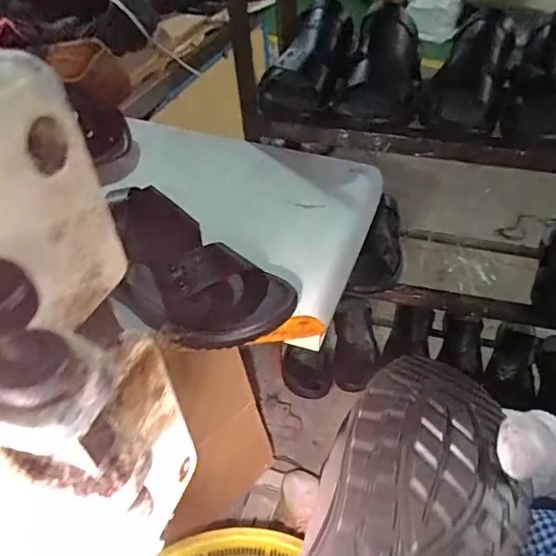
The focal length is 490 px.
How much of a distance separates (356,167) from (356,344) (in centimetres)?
54.6

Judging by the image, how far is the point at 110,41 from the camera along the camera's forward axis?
3.975 feet

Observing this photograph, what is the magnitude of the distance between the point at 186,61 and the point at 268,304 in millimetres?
899

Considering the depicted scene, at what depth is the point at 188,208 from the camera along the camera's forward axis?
0.723 metres

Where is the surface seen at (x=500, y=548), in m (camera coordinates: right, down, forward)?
(0.118, 0.144, 0.236)

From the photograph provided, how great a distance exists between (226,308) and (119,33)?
0.957 metres

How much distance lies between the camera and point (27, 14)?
45.40 inches

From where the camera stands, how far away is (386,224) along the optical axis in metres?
0.931

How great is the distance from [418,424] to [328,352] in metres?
0.892

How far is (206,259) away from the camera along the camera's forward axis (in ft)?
1.585

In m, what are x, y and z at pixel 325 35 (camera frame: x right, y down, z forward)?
(0.077, -0.365, 0.793)

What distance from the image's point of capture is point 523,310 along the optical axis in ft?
2.749

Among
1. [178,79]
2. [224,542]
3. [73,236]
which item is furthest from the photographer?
[178,79]

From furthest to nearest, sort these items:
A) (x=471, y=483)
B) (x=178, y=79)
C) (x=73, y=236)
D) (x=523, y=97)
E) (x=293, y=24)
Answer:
(x=178, y=79) → (x=293, y=24) → (x=523, y=97) → (x=471, y=483) → (x=73, y=236)

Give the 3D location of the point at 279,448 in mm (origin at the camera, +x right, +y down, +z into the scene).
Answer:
(6, 456, 1275)

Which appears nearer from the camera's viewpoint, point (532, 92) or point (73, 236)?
point (73, 236)

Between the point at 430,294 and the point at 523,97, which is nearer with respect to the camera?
the point at 523,97

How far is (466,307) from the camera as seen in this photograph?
893 millimetres

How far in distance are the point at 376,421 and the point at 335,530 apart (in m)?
0.072

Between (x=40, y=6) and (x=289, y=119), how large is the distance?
728mm

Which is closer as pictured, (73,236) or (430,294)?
(73,236)

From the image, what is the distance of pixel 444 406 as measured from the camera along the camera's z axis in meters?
0.302

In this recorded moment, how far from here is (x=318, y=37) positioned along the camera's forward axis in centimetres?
80.2
